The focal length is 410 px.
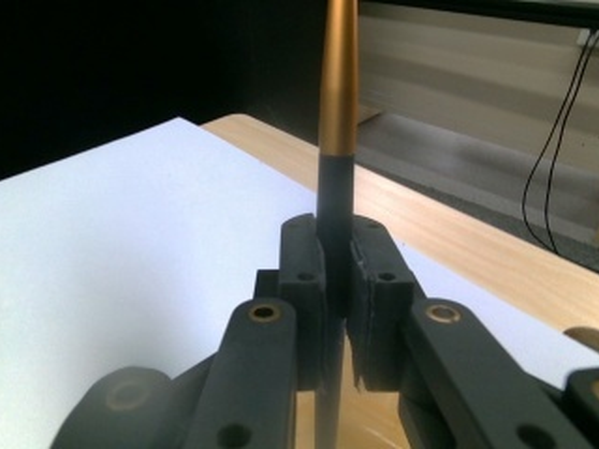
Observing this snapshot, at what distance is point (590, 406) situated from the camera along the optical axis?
5.1cm

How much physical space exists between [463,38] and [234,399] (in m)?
1.469

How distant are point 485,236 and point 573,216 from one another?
4.235ft

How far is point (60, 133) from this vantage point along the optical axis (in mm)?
759

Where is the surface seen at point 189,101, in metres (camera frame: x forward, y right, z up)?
(0.943, -0.256, 0.286)

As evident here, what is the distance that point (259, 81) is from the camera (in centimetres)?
108.3

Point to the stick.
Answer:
(336,141)

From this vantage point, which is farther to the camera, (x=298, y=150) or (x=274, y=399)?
(x=298, y=150)

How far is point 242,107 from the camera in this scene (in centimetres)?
107.3

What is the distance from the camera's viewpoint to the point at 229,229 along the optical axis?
1.228 feet

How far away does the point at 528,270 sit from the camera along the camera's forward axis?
1.139 feet

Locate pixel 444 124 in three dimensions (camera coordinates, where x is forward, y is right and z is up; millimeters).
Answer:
(1462, 521, 360)

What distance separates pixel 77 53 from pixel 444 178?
4.554ft

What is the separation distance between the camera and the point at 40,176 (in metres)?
0.465

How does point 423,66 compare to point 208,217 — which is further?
point 423,66

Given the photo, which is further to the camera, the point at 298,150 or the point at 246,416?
the point at 298,150

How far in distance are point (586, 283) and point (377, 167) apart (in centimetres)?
146.9

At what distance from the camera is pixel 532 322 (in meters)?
0.279
